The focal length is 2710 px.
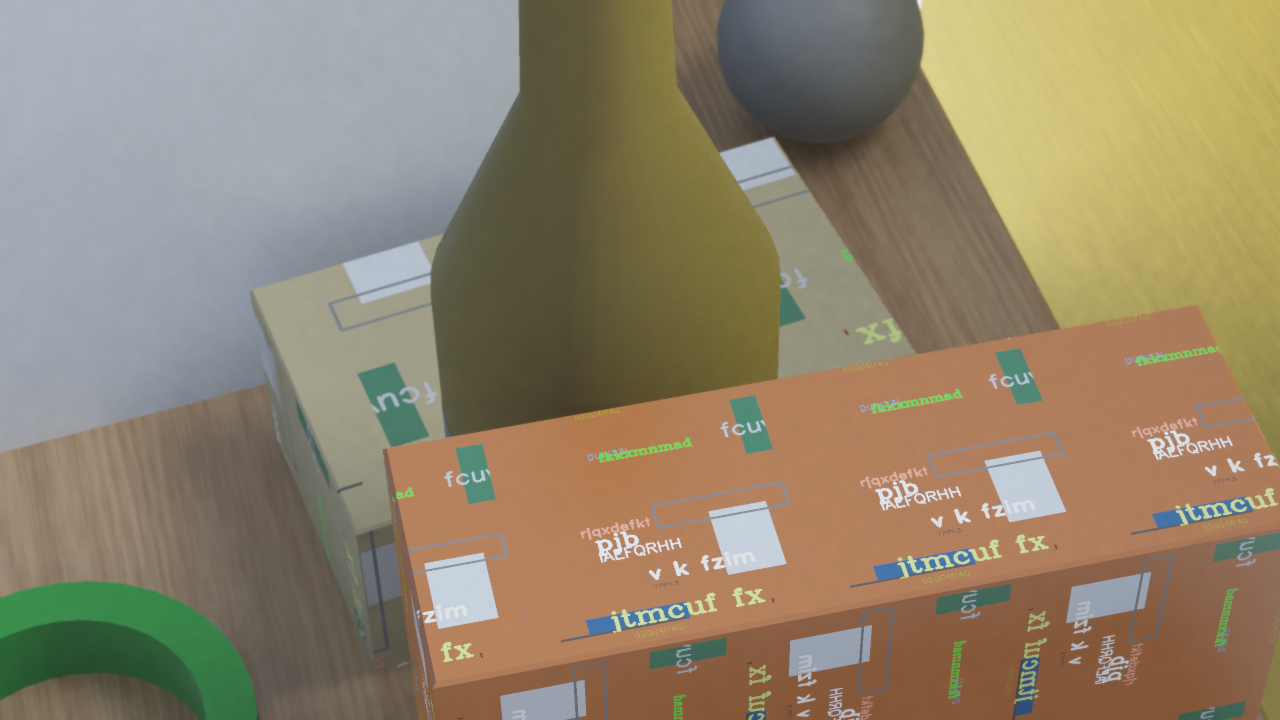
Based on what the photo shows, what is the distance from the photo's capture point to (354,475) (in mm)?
712

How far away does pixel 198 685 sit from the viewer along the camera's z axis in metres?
0.713

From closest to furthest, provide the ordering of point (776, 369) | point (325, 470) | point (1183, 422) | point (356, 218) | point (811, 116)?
point (1183, 422) → point (776, 369) → point (325, 470) → point (356, 218) → point (811, 116)

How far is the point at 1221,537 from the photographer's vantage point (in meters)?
0.505

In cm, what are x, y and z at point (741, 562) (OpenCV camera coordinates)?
(1.9, 3.8, 50.2)

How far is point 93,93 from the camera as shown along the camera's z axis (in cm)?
71.9

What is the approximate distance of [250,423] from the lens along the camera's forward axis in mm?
808

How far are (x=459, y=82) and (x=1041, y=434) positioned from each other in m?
0.285

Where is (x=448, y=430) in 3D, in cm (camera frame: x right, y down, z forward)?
(-4.3, 1.6, 60.5)

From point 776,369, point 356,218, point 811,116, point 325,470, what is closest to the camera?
point 776,369

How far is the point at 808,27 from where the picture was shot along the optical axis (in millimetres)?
839

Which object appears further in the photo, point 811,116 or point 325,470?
point 811,116

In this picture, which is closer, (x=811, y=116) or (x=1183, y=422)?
(x=1183, y=422)

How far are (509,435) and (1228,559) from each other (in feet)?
0.455

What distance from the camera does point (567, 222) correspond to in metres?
0.545

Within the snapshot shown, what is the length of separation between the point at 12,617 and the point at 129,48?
156 millimetres

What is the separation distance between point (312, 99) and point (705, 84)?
0.649 feet

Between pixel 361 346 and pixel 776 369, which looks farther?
pixel 361 346

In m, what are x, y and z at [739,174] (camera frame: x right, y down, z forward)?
(0.029, -0.054, 0.788)

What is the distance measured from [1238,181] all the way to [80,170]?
24.40 inches

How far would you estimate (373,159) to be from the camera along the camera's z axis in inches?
30.29

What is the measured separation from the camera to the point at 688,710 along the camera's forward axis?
50.7cm

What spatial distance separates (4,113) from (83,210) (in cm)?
4.3
